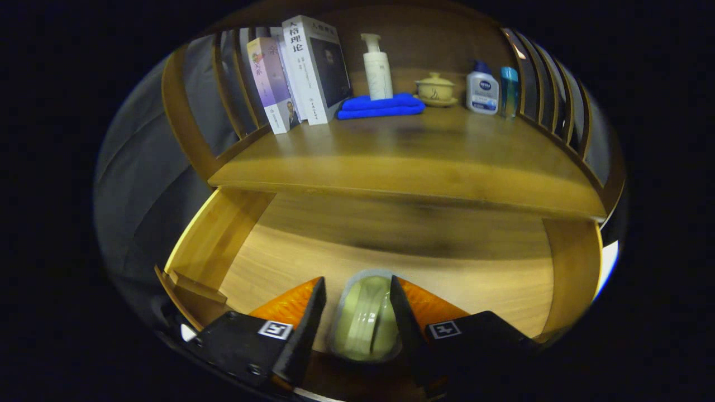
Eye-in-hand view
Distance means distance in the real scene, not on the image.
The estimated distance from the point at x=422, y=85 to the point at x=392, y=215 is 26.8cm.
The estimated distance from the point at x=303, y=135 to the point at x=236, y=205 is 15.8cm.
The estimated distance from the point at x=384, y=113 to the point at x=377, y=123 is 3.4cm.
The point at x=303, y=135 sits 23.1cm from the camera.
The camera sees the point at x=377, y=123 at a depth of 22.2cm.
